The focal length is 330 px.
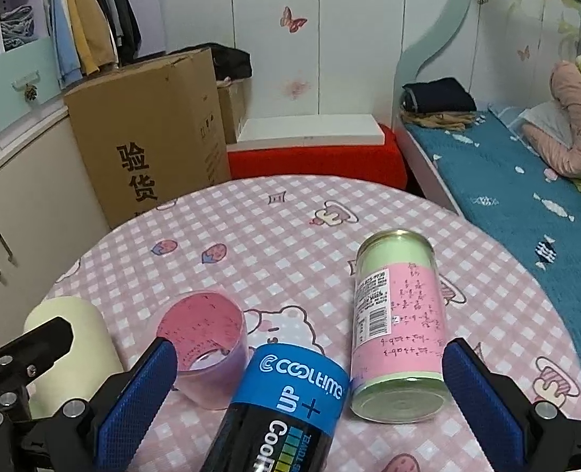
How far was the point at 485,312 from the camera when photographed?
0.257 metres

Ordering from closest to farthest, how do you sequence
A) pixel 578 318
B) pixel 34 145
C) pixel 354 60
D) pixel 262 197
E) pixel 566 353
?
pixel 566 353 → pixel 262 197 → pixel 578 318 → pixel 34 145 → pixel 354 60

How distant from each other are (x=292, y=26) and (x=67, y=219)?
1232 millimetres

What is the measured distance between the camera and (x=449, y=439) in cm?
17.7

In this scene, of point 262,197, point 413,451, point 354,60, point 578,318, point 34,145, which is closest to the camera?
point 413,451

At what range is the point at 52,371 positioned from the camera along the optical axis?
0.535 ft

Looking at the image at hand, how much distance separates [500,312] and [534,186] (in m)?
0.973

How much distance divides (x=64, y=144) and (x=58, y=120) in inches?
3.51

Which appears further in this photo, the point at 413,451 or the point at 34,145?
the point at 34,145

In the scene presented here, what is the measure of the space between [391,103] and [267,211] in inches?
54.97

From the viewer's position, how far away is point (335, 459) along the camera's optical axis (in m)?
0.180

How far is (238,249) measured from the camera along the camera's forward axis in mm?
353

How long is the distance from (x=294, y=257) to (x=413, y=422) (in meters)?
0.197

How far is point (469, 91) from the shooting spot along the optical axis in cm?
141.7

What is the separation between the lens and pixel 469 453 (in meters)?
0.165

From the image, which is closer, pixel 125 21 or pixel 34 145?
pixel 34 145

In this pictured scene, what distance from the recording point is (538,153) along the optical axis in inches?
43.84

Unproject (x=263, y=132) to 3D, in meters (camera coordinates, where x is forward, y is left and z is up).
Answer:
(1.428, 0.123, 0.463)

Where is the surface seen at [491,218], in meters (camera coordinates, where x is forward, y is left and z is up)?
(0.807, -0.565, 0.055)

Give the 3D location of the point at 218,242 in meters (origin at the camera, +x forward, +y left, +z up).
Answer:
(0.365, 0.081, -0.007)

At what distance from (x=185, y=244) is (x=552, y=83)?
159.9cm

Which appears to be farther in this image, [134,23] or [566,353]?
[134,23]

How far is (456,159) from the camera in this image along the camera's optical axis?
1.074 m
